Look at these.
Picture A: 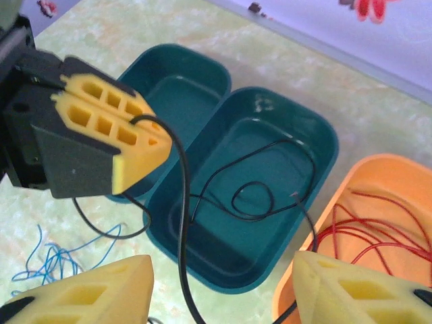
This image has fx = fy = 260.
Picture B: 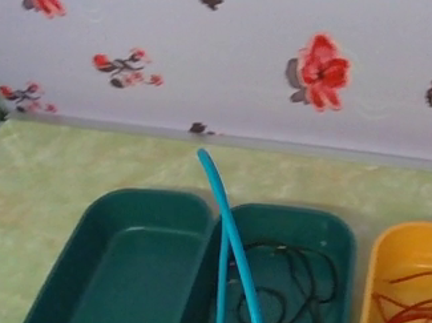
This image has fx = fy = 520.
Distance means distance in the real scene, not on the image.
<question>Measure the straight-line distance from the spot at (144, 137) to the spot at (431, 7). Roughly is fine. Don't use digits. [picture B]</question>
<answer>four hundred sixty-two millimetres</answer>
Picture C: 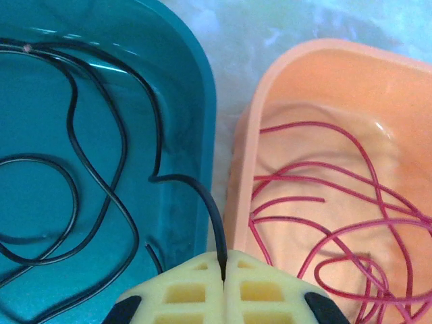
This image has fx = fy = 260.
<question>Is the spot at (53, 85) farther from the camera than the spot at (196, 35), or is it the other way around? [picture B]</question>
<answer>the spot at (53, 85)</answer>
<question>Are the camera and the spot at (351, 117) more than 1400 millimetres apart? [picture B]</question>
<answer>no</answer>
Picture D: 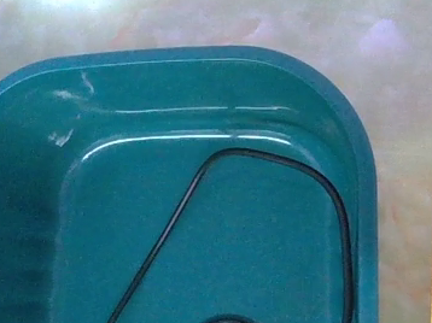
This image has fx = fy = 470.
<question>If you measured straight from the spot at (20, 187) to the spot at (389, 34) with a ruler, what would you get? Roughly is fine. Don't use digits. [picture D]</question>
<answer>one hundred eighty-three millimetres</answer>
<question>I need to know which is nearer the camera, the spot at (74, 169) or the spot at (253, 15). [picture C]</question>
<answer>the spot at (74, 169)</answer>
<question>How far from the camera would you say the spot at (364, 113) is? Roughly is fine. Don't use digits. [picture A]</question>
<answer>three hundred ninety-five millimetres</answer>
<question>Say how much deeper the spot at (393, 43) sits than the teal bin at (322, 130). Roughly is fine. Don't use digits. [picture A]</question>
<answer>sixty-three millimetres</answer>
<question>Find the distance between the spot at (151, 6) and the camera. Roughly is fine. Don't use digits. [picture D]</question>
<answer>two hundred fifty-nine millimetres</answer>
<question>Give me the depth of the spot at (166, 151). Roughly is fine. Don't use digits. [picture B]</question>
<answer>seven hundred ninety-eight millimetres</answer>
